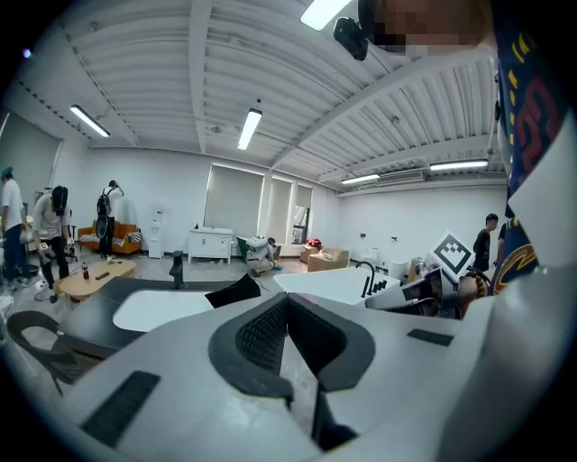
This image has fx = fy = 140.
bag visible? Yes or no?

yes

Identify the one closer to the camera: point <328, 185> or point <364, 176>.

point <364, 176>

